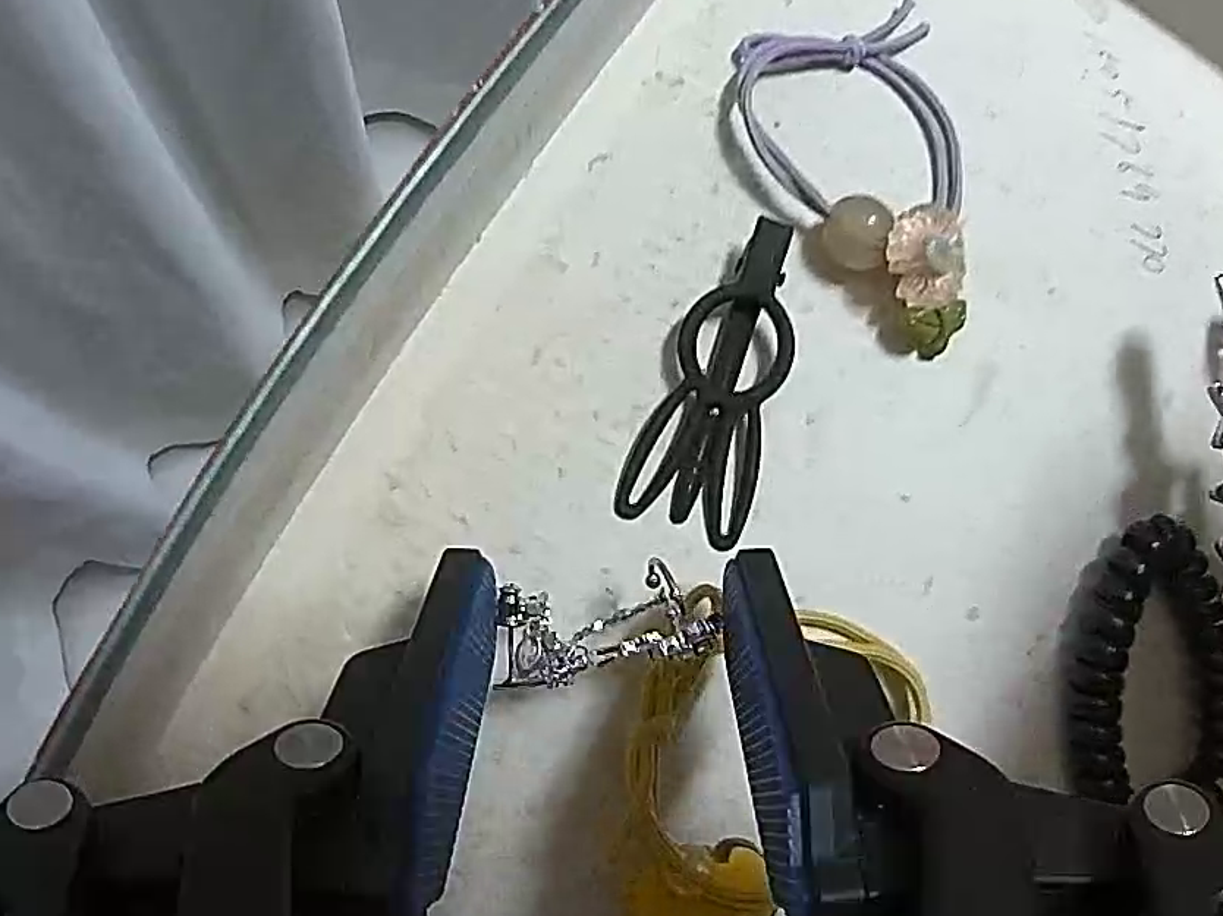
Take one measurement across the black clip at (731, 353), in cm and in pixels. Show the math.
Real size ≈ 5.5 cm
Opposite edges: (674, 521), (776, 222)
Apparent size = √((776 - 674)² + (521 - 222)²) = 316 px
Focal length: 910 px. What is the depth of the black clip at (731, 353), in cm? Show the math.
Depth = focal length · real size / apparent size = 910 · 5.5 / 316 = 15.8 cm
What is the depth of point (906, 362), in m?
0.157
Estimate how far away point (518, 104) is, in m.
0.142
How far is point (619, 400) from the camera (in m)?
0.151
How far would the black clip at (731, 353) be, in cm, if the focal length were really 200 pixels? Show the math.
Depth = focal length · real size / apparent size = 200 · 5.5 / 316 = 3.5 cm
